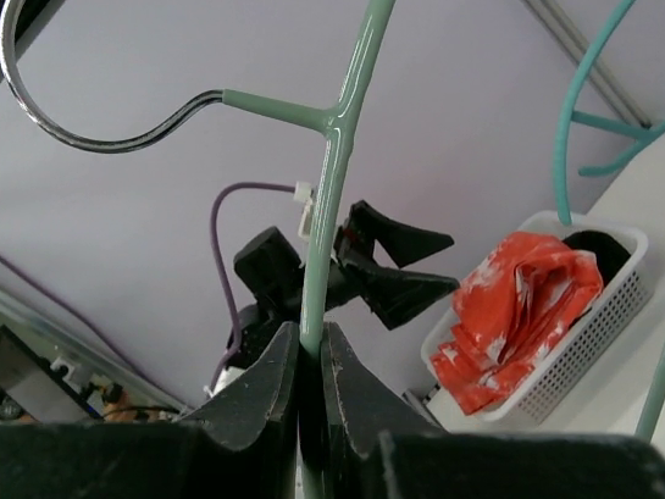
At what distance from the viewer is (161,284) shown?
860 mm

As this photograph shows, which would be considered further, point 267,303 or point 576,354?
point 576,354

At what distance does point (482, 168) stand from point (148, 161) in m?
0.62

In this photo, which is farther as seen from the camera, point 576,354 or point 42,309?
point 42,309

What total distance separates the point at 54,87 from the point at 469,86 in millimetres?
722

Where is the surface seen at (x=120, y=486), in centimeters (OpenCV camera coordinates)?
(-1.4, 1.6, 3.0)

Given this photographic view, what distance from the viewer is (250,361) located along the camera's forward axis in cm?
55.4

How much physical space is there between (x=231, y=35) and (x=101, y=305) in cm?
52.1

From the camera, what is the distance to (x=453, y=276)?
98.1 centimetres

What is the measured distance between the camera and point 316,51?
838mm

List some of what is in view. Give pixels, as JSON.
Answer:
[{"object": "chrome hook", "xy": [116, 149]}]

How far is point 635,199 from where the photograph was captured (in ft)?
2.80

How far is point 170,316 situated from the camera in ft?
2.87

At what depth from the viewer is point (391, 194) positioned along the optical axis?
91.9 cm

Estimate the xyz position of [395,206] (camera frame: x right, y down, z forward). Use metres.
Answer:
(0.121, -0.082, 0.927)

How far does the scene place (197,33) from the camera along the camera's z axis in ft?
2.60

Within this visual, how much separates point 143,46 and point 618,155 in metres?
0.94

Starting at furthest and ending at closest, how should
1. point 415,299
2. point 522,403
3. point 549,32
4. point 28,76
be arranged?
point 549,32, point 28,76, point 522,403, point 415,299
